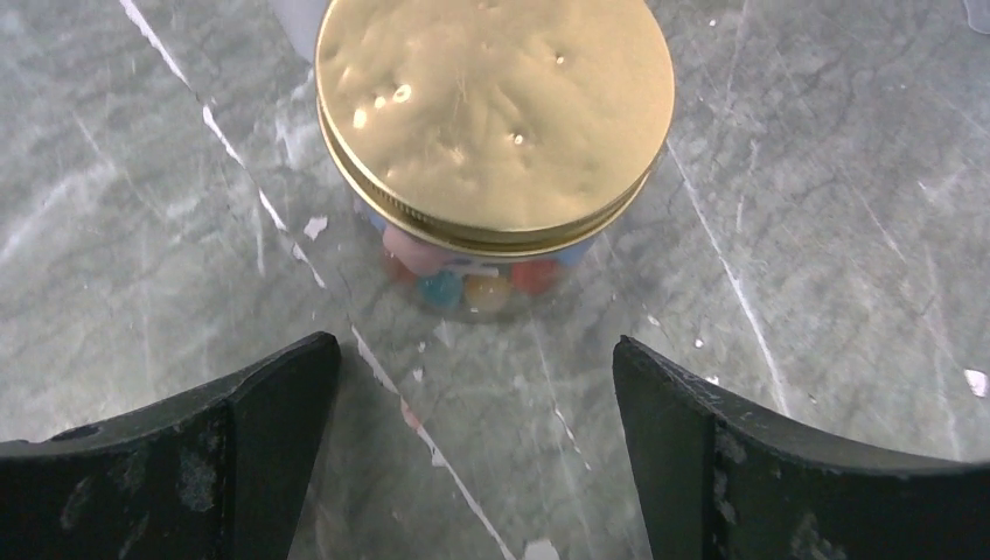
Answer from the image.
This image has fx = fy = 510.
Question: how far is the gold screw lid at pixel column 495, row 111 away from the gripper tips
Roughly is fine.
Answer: Roughly 7 cm

